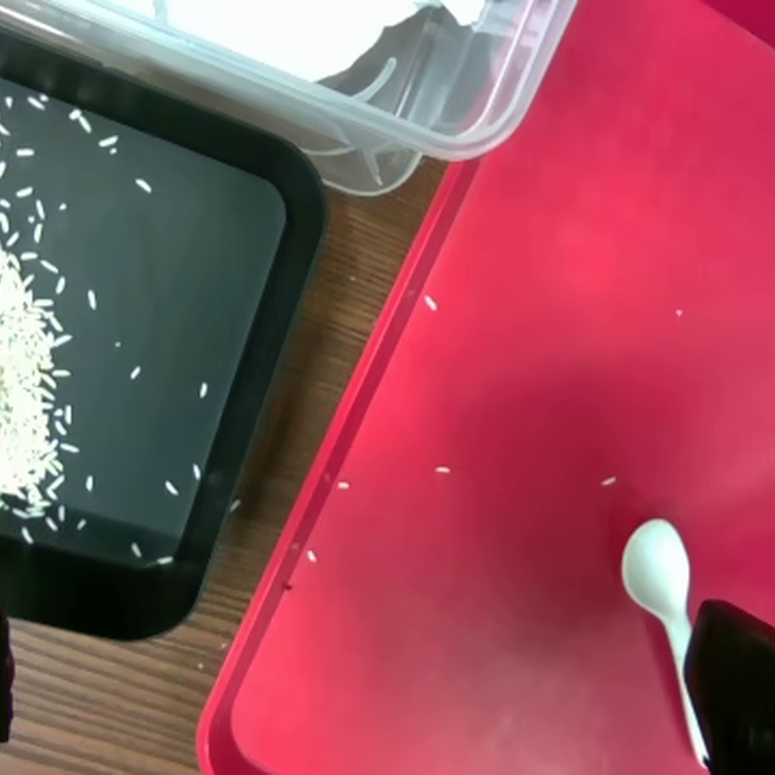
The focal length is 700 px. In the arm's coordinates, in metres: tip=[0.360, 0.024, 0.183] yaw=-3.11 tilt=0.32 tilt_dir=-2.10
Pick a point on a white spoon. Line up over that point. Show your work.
White spoon: pixel (657, 556)
Going straight down, the gripper lands at: (272, 392)
Error right in the image ~ 0.174 m
Error up in the image ~ -0.084 m
Image right, in the arm's axes = (cos(yaw), sin(yaw)) = (cos(-3.11), sin(-3.11)) = (-1.000, -0.032)
Image up, in the arm's axes = (-sin(yaw), cos(yaw)) = (0.032, -1.000)
Move = error right * image right + error up * image up = 0.174 * (-1.000, -0.032) + (-0.084) * (0.032, -1.000) = (-0.177, 0.078) m
Target = tip + move = (0.360, 0.024) + (-0.177, 0.078) = (0.183, 0.102) m
Length of the move = sqrt((-0.177)**2 + 0.078**2) = 0.193 m
Lined up before the move (within 0.02 m)? 0.193 >= 0.02, so no
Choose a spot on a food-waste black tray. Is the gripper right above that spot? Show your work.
Food-waste black tray: pixel (188, 233)
Going straight down, the gripper lands at: (272, 392)
Error right in the image ~ -0.030 m
Error up in the image ~ 0.059 m
Image right, in the arm's axes = (cos(yaw), sin(yaw)) = (cos(-3.11), sin(-3.11)) = (-1.000, -0.032)
Image up, in the arm's axes = (-sin(yaw), cos(yaw)) = (0.032, -1.000)
Move = error right * image right + error up * image up = -0.030 * (-1.000, -0.032) + 0.059 * (0.032, -1.000) = (0.032, -0.058) m
Target = tip + move = (0.360, 0.024) + (0.032, -0.058) = (0.392, -0.034) m
Length of the move = sqrt(0.032**2 + (-0.058)**2) = 0.066 m
Lined up (within 0.02 m)? 0.066 >= 0.02, so no
